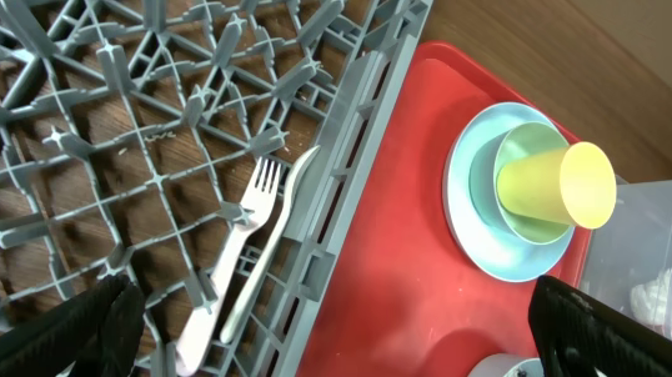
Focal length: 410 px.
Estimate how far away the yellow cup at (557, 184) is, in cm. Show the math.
Actual size ~ 6.5 cm
Edges: (557, 149), (557, 221)
Size in the image = 221 - 149 = 72 px
Depth = focal length * actual size / size in the image = 410 * 6.5 / 72 = 37.0 cm
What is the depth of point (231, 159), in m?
0.32
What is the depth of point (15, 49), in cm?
26.3
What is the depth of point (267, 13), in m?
0.35
